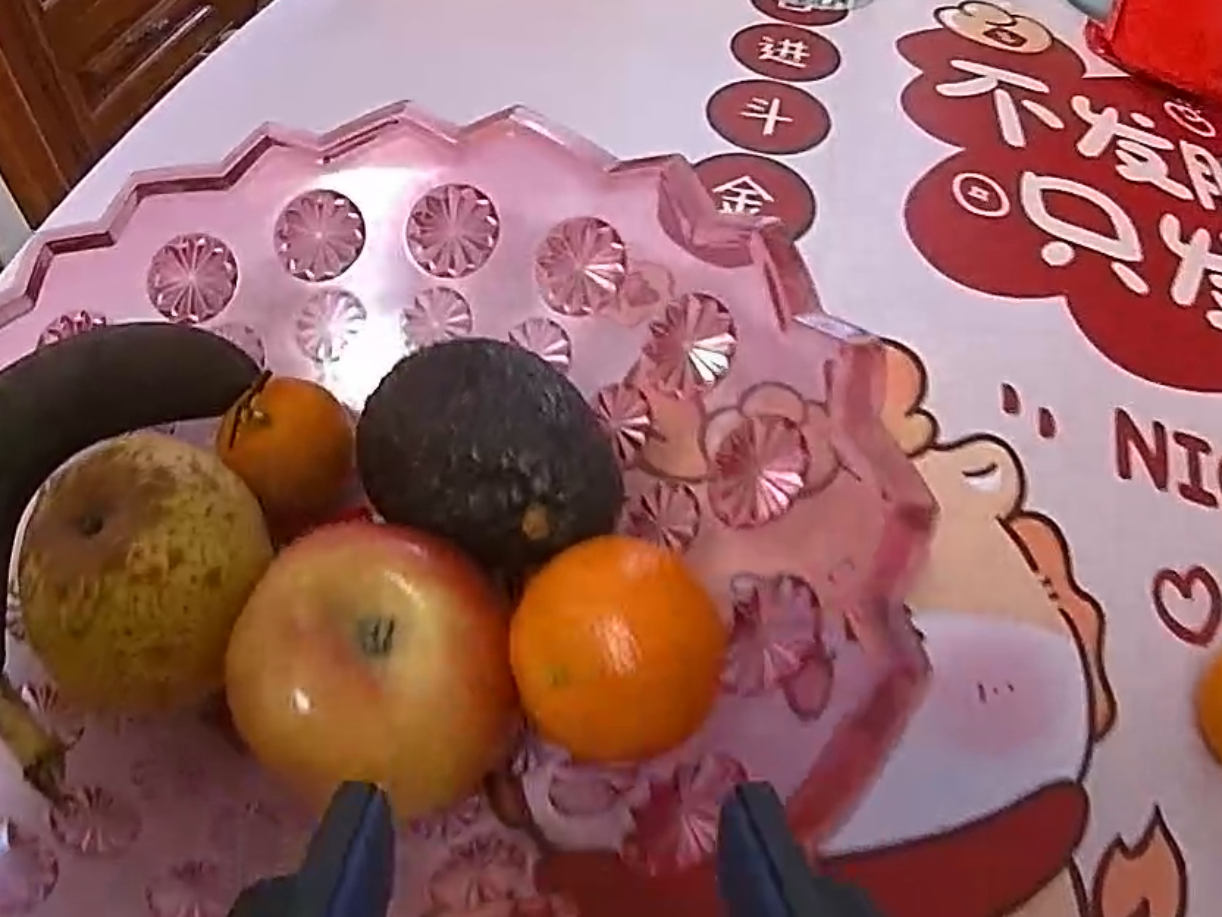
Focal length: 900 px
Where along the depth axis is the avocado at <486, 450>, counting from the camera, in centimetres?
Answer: 19.4 cm.
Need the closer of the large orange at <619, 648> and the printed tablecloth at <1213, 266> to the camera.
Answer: The large orange.
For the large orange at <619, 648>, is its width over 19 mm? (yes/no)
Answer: Yes.
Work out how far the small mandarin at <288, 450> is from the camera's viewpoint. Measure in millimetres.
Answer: 233 mm.
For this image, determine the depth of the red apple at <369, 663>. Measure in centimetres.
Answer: 17.7 cm.
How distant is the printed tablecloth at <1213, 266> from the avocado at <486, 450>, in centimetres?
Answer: 34.9 cm.
